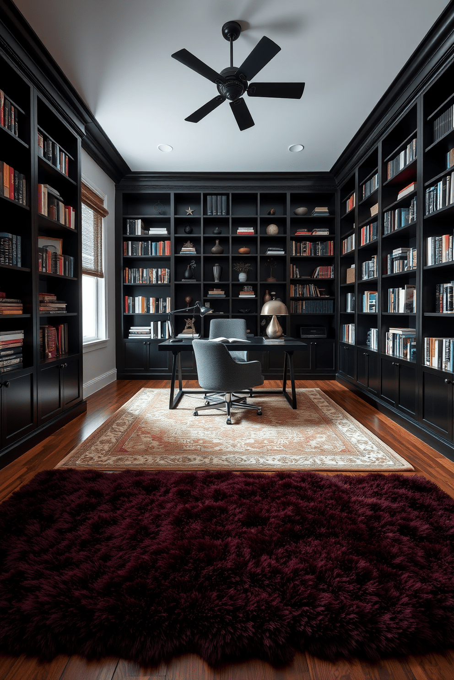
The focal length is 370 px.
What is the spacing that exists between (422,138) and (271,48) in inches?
58.9

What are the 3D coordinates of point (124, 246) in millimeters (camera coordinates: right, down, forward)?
(-1552, -1421, 5520)

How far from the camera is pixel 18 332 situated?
266cm

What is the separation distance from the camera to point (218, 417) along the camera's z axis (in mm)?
3449

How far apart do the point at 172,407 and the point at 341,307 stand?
309 centimetres

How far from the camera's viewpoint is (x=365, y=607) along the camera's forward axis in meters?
1.16

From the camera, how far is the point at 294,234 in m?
5.64

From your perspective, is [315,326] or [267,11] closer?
[267,11]

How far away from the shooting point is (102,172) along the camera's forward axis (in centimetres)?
488

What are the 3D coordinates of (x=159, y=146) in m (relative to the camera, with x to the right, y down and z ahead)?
(-0.83, -2.38, 4.48)

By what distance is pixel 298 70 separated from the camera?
304 cm

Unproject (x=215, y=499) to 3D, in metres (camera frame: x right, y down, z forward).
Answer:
(-0.06, 0.82, 1.86)

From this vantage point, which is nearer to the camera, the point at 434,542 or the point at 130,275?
the point at 434,542

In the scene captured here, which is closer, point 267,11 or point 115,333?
point 267,11

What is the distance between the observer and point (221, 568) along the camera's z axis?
1334mm

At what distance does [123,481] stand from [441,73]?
3545mm

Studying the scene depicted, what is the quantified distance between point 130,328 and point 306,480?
4.17m

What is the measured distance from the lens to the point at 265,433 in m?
2.99

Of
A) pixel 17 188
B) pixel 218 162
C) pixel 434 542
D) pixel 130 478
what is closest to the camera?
pixel 434 542

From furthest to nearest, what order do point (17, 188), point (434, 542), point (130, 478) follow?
point (17, 188)
point (130, 478)
point (434, 542)

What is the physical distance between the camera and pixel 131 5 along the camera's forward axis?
239 cm

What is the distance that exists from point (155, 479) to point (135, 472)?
0.61ft

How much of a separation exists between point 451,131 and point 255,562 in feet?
9.86
